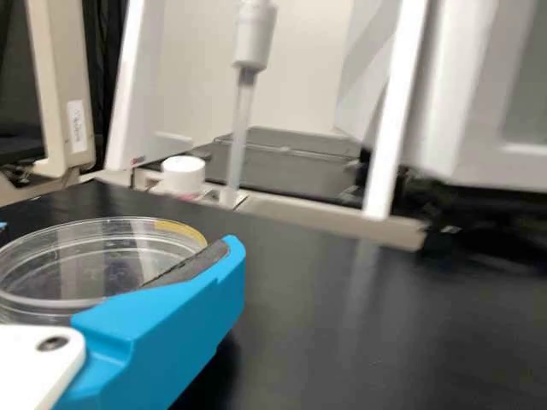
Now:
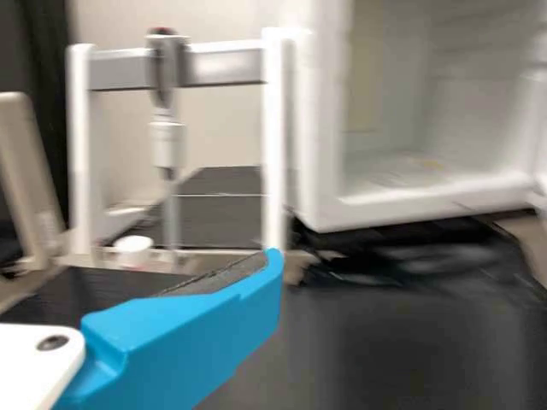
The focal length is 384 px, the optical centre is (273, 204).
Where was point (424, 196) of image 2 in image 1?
out of view
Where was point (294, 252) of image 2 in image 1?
[387, 216]
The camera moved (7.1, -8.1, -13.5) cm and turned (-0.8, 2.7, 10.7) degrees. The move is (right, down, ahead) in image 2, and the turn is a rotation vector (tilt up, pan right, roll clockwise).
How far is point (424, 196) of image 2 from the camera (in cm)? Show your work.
Match in image 1: out of view, so can't triangulate
Estimated depth ≈ 48.1 cm
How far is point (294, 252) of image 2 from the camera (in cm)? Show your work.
Match in image 1: (387, 216)
Lens distortion: small
With the camera's turn undone = (387, 216) rotated by (0.8, -2.7, -10.7) degrees = (367, 191)
Parallax in x = 367 - 294 = 73 px
Pixels from centre = 367 - 273 = 94 px
Depth = (focal length × move right - pixels from centre × move ahead) / parallax = (384 × 7.1 - 94 × (-13.5)) / 73 = (2726.4 - (-1269)) / 73 = 3995.4 / 73 = 54.7 cm
